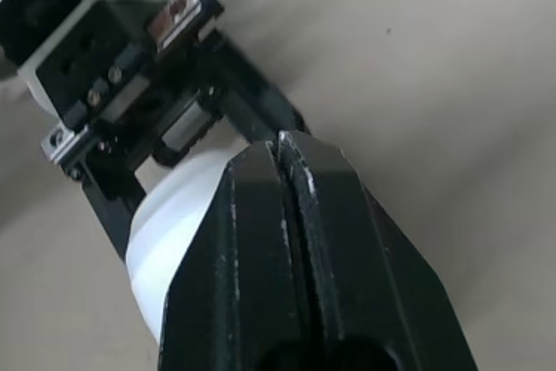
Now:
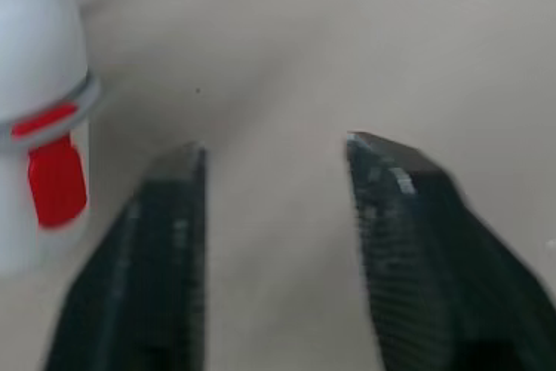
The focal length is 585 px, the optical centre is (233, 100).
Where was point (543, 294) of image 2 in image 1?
on the gripper
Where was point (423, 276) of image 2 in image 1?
on the gripper
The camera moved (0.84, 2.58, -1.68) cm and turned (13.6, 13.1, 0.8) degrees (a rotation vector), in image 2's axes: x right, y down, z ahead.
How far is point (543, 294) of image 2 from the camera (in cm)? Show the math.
Same point in image 1: it moves with the camera, so can't triangulate
Depth: about 6.3 cm
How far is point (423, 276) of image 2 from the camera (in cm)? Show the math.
Same point in image 1: it moves with the camera, so can't triangulate
Depth: about 6.5 cm
